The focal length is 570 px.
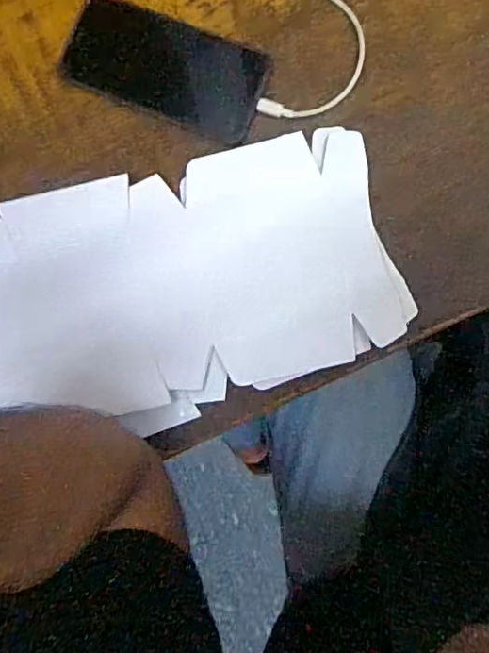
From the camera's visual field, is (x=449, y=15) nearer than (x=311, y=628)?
Yes

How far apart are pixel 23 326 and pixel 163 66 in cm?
23.5

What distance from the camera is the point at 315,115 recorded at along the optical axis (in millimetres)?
429

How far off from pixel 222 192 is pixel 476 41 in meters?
0.226

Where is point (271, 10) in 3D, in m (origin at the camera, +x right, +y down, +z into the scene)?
(0.021, -0.250, 0.436)

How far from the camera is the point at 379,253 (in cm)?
41.6

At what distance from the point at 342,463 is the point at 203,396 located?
155 millimetres

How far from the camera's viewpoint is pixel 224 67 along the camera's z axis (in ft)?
1.446

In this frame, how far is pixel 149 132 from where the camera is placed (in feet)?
1.473

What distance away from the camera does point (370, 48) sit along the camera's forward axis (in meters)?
0.426

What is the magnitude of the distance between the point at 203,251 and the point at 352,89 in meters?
0.171

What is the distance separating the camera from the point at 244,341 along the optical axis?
437 millimetres

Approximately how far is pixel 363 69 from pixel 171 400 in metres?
0.294

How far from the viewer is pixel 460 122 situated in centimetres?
41.7

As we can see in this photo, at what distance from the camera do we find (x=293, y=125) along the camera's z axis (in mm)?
430

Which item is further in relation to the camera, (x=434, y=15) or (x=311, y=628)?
(x=311, y=628)

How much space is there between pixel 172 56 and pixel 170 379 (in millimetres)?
258

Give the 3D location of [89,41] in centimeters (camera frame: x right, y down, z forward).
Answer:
(-12.5, -23.1, 45.4)

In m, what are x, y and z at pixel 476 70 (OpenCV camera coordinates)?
(0.177, -0.195, 0.415)

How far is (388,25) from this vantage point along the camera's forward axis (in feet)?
1.393
